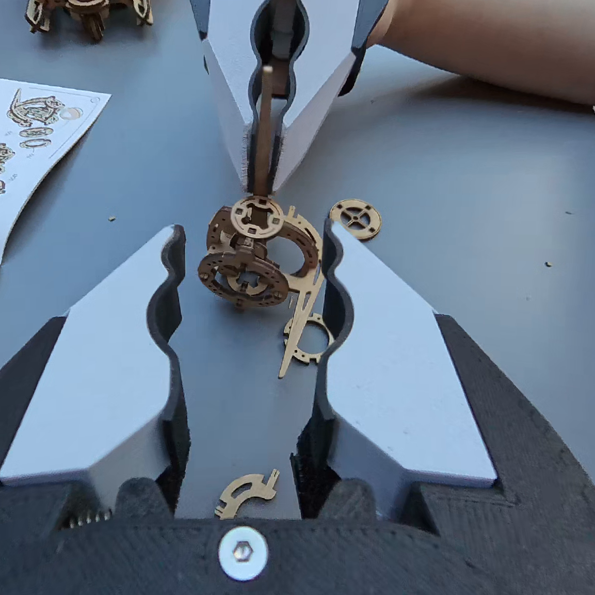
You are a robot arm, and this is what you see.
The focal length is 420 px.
Operator: Let me know the depth of the grey table at pixel (457, 197). In centimetres, please. Number only.
Robot: 26.2
Operator: Check whether the spot at pixel (386, 257) lies at a greater depth than the spot at pixel (350, 308). Yes or no?
Robot: Yes.
Operator: I need to know which of the spot at pixel (529, 455) and the spot at pixel (209, 102) is farther from the camera.
Robot: spot at pixel (209, 102)
Operator: What distance separates the grey table at pixel (457, 197) from the spot at pixel (386, 257)? In centimetres, please. Number only.
Robot: 7.0
Operator: how about the spot at pixel (448, 137), is it farther than 10 cm from the camera
Yes or no?
Robot: Yes.
Operator: What is the distance between the camera and the spot at pixel (233, 331)? In centimetres, please. Number only.
Robot: 19.8
Operator: What's the depth of the spot at pixel (515, 253) in this frame? In centimetres, please. Number only.
Robot: 24.5
